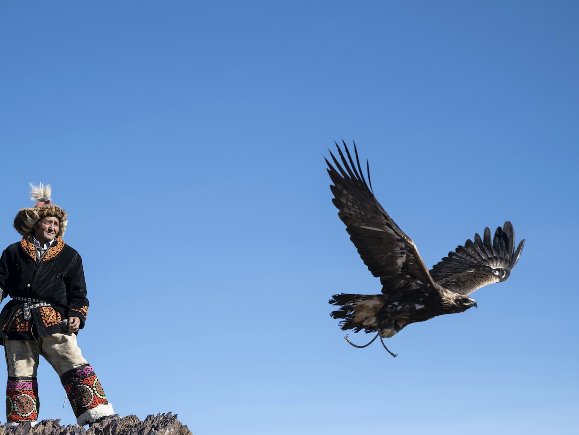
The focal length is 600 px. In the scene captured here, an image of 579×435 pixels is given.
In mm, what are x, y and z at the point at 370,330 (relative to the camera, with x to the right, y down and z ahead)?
(894, 1241, 6591)

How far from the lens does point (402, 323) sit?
659cm

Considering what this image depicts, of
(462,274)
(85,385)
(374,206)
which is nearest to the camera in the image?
(85,385)

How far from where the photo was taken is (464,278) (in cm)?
906

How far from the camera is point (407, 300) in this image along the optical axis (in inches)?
258

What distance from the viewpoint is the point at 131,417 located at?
4.53m

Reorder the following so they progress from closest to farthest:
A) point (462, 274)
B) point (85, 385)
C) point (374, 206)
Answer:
point (85, 385) → point (374, 206) → point (462, 274)

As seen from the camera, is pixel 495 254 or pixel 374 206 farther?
pixel 495 254

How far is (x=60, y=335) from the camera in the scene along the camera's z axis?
4.69 m

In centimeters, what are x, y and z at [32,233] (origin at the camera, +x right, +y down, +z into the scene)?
(-216, 13, 504)

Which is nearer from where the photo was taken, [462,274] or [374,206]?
[374,206]

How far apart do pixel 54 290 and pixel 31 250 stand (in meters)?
0.39

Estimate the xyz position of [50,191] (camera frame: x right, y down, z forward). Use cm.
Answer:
(-205, -22, 512)

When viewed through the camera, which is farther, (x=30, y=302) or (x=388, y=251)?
(x=388, y=251)

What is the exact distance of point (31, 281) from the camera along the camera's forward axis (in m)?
4.73

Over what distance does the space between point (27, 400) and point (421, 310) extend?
3957 mm

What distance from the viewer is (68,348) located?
4.69 meters

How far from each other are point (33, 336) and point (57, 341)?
0.18 m

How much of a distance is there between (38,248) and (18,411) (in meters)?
1.27

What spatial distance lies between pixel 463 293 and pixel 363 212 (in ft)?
9.35

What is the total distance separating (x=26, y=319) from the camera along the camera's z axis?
4641 millimetres

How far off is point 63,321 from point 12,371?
1.70ft

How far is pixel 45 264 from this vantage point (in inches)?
190
